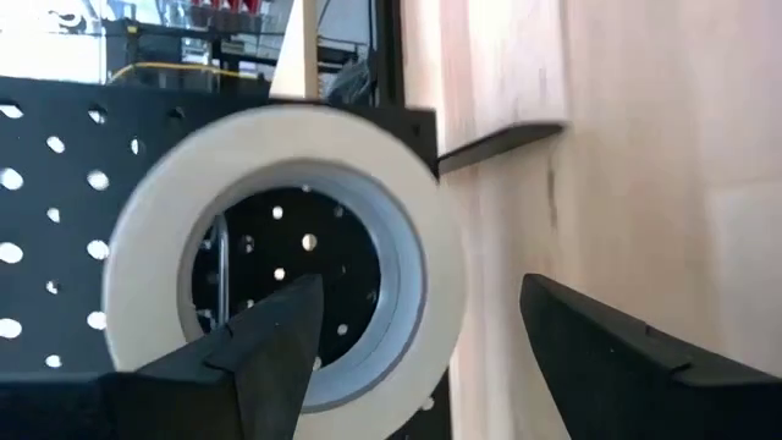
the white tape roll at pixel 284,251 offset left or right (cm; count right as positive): -4.9
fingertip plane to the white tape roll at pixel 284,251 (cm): 3.0
